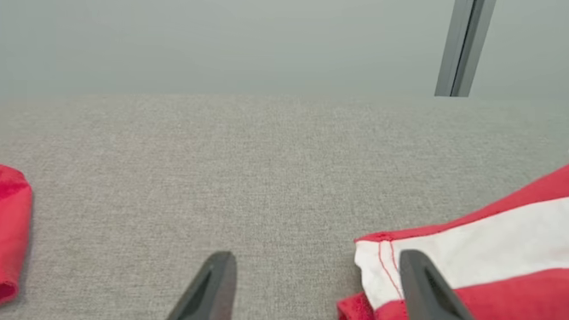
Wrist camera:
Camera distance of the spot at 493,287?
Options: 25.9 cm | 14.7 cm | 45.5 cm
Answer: 14.7 cm
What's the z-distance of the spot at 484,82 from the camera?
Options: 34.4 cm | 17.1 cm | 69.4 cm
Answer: 69.4 cm
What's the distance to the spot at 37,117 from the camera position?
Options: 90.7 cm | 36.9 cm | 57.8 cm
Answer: 36.9 cm
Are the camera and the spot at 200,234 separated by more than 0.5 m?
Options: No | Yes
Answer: No
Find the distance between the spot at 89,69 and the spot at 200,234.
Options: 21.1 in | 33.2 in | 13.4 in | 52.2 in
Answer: 21.1 in
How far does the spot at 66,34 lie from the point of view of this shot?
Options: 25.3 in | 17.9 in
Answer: 25.3 in
